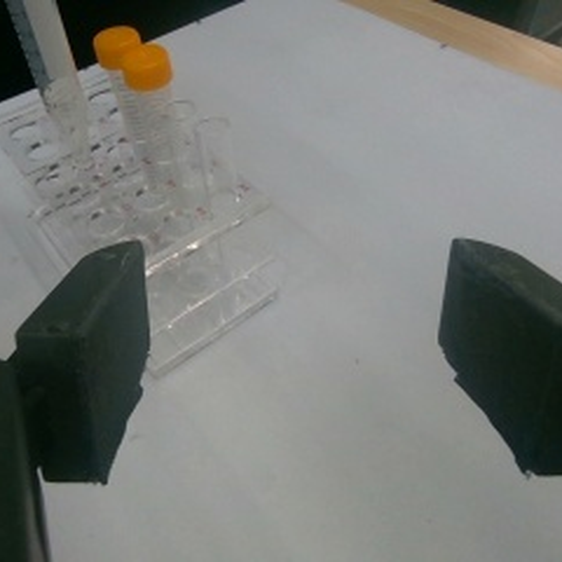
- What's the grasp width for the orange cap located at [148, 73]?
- Approximately 0.020 m
